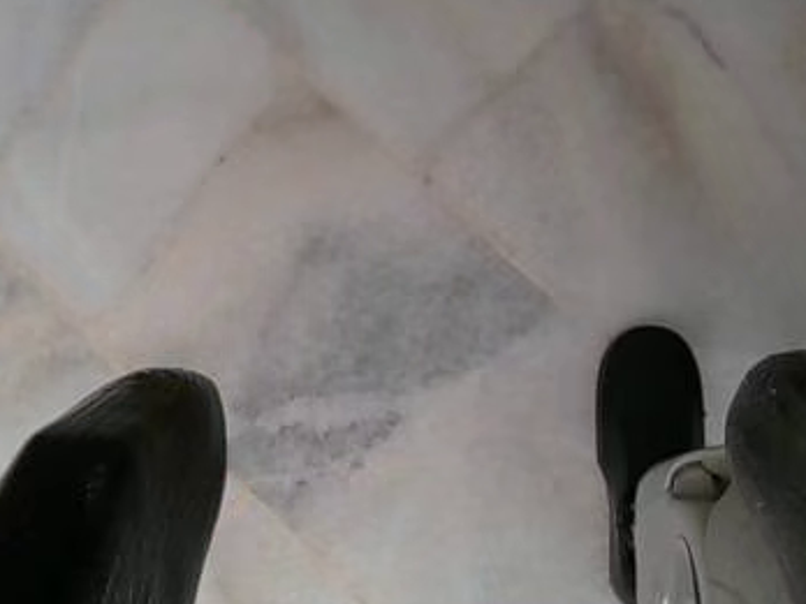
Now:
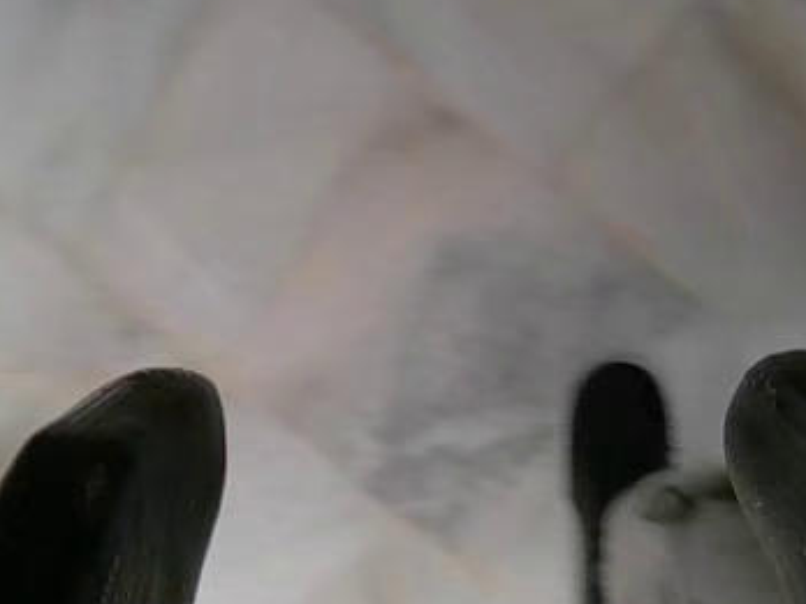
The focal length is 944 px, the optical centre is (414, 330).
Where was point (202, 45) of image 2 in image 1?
[104, 20]
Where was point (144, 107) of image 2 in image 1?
[44, 75]
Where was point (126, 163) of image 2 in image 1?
[21, 127]
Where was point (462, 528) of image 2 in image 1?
[306, 505]
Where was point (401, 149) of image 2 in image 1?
[280, 133]
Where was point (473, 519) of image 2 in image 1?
[317, 497]
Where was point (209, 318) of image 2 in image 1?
[84, 281]
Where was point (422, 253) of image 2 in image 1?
[291, 235]
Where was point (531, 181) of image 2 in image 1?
[400, 174]
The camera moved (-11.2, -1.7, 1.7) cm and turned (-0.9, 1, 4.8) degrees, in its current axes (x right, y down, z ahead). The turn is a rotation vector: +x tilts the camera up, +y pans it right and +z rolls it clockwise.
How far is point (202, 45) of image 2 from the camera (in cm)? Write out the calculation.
Match in image 1: (104, 20)
Lens distortion: small
Corrected for the turn = (104, 20) rotated by (0.9, -1, -4.8) degrees = (58, 30)
Shift in x = 58 − 202 = -144 px
Pixels from centre = 58 − 414 = -356 px
Depth = (focal length × move right − pixels from centre × move ahead) ÷ shift = (944 × (-11.2) − (-356) × 1.7) ÷ (-144) = (-10572.8 − (-605.2)) ÷ (-144) = -9967.6 ÷ (-144) = 69.2 cm
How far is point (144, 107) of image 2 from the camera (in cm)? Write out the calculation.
Match in image 1: (44, 75)
Lens distortion: small
Corrected for the turn = (44, 75) rotated by (0.9, -1, -4.8) degrees = (2, 90)
Shift in x = 2 − 144 = -142 px
Pixels from centre = 2 − 414 = -412 px
Depth = (focal length × move right − pixels from centre × move ahead) ÷ shift = (944 × (-11.2) − (-412) × 1.7) ÷ (-142) = (-10572.8 − (-700.4)) ÷ (-142) = -9872.4 ÷ (-142) = 69.5 cm
